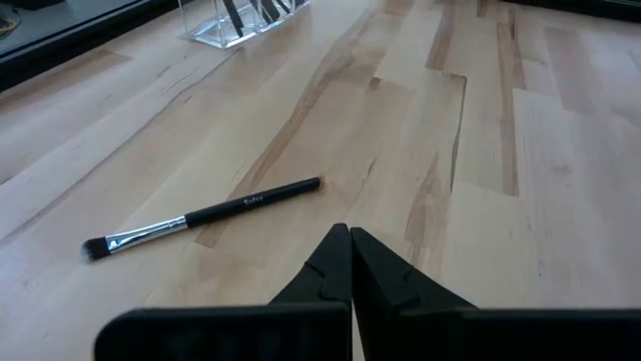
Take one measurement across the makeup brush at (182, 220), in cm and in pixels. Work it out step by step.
Actual size ≈ 13.6 cm
Edges: (83, 253), (319, 177)
Size in pixels = √((319 − 83)² + (253 − 177)²) = 248 px
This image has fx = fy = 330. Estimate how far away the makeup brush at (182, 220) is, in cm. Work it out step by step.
Depth = focal length × actual size ÷ size in pixels = 330 × 13.6 ÷ 248 = 18.1 cm
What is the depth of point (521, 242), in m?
0.191
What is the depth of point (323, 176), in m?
0.218
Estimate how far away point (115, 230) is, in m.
0.181
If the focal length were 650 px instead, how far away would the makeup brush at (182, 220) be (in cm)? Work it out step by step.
Depth = focal length × actual size ÷ size in pixels = 650 × 13.6 ÷ 248 = 35.6 cm
